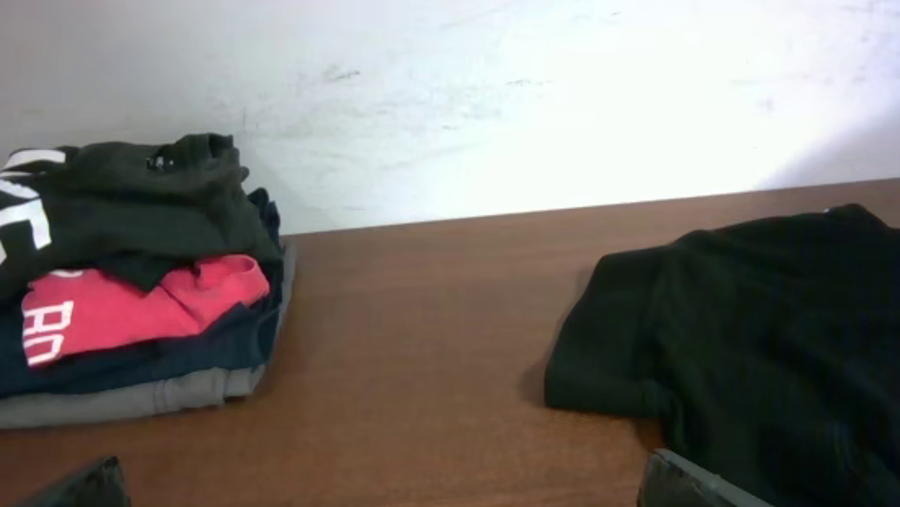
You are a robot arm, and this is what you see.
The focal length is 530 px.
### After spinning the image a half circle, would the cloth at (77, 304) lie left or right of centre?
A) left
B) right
B

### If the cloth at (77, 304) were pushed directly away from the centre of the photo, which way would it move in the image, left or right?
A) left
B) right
A

